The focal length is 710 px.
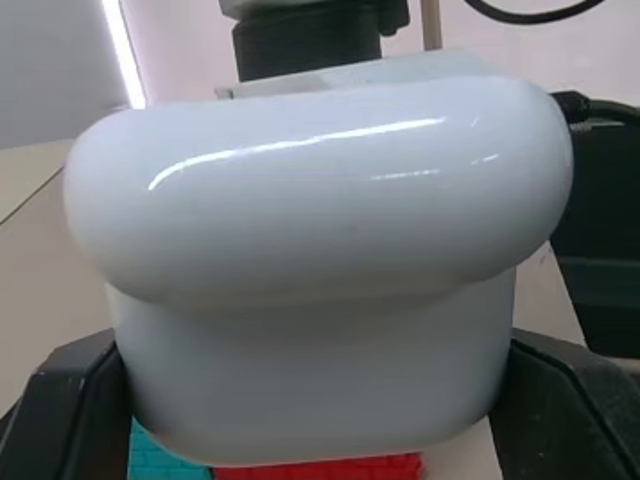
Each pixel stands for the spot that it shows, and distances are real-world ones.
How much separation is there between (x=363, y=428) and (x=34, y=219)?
495 millimetres

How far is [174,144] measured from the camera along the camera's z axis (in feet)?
0.23

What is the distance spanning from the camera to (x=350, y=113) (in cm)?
7.2

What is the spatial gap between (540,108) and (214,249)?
3.4 cm

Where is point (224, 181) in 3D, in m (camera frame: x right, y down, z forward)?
(-0.009, -0.005, 0.068)

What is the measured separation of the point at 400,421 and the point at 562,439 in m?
0.02

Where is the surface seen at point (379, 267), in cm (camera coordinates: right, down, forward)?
(0.6, 0.3, 7.1)

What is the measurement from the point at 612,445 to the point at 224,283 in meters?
0.04

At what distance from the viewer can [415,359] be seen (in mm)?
86

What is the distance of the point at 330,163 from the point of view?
0.226 ft

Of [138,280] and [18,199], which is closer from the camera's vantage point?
[138,280]

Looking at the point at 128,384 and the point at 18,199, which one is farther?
the point at 18,199

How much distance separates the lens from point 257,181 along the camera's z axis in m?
0.07

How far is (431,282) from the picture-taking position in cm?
7.4

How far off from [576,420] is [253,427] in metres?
0.04

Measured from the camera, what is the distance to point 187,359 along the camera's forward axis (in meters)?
0.08

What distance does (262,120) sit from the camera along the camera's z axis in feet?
0.23

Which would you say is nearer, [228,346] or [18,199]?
[228,346]

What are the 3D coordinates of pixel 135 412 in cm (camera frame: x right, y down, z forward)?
(-2.4, 2.3, 8.9)

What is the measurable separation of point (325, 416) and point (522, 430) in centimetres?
2.4

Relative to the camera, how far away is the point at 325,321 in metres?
0.08
